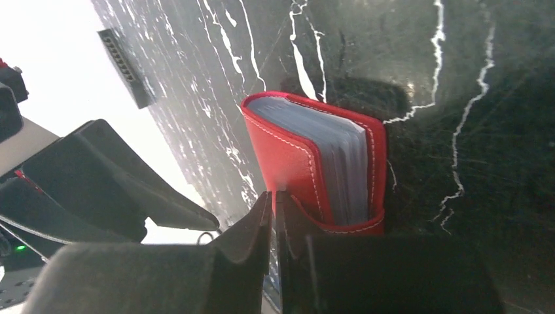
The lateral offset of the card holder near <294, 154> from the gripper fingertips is 0.6 inches right.
